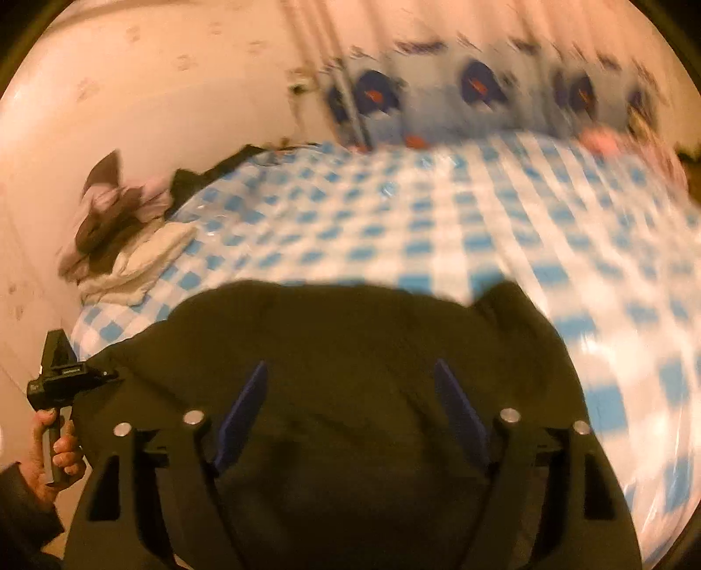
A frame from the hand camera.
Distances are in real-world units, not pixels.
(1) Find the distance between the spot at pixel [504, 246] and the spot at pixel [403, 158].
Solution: 56 cm
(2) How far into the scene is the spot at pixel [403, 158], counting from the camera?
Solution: 79 cm
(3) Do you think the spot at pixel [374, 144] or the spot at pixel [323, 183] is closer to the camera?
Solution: The spot at pixel [323, 183]
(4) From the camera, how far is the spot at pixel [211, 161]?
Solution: 99 cm
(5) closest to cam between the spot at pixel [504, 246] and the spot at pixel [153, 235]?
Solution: The spot at pixel [504, 246]
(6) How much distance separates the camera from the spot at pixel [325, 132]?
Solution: 119 cm
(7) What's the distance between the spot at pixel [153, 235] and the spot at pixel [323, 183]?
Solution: 56 cm
